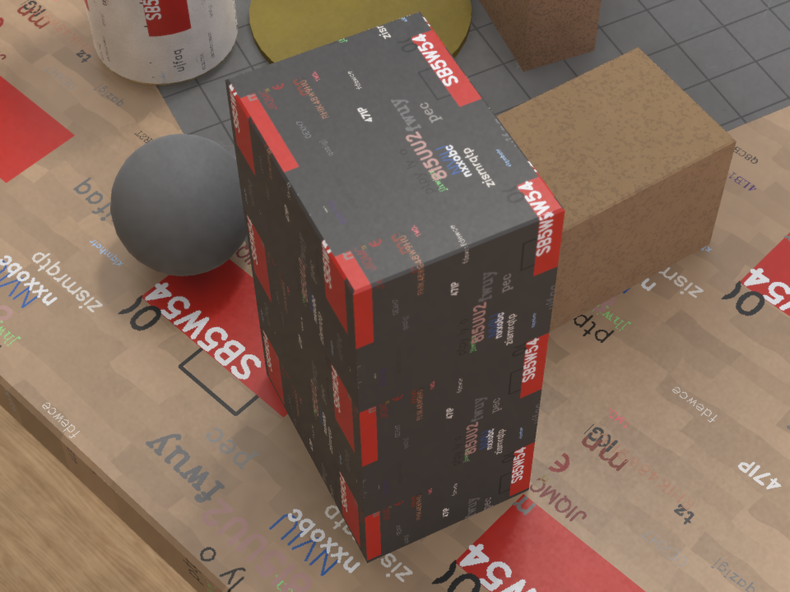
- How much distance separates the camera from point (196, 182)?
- approximately 57.5 cm
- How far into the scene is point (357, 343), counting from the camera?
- approximately 42.6 cm
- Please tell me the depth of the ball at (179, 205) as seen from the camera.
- approximately 57.3 cm
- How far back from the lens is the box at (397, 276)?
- approximately 41.1 cm
